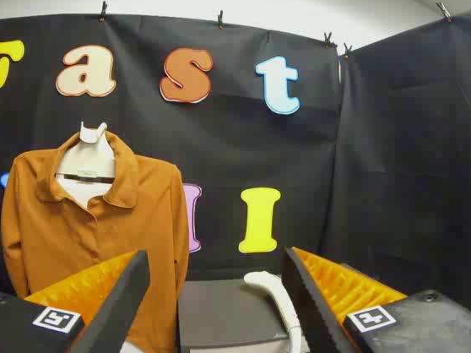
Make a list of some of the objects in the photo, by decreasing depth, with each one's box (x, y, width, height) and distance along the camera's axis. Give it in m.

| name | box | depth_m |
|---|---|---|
| blue letter | [256, 57, 44, 58] | 1.080 |
| yellow letter | [239, 187, 42, 66] | 1.038 |
| orange letter | [160, 48, 52, 55] | 0.992 |
| yellow letter | [56, 45, 60, 52] | 0.907 |

